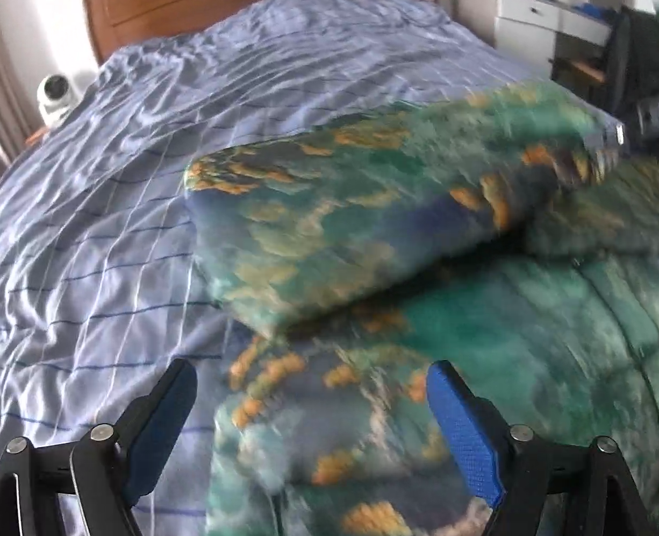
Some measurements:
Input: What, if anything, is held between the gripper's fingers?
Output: Nothing
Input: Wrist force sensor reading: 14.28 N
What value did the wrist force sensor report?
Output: The wrist force sensor reported 14.28 N.
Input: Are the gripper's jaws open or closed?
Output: The gripper's jaws are open, with a wide gap between them.
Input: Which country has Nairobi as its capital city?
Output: Nairobi is the capital city of Kenya.
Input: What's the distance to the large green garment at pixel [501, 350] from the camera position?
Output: 16.9 cm
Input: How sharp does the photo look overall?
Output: The photo looks somewhat soft and blurry, especially in the background.
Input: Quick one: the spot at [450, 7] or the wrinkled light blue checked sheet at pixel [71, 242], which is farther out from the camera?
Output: The spot at [450, 7]
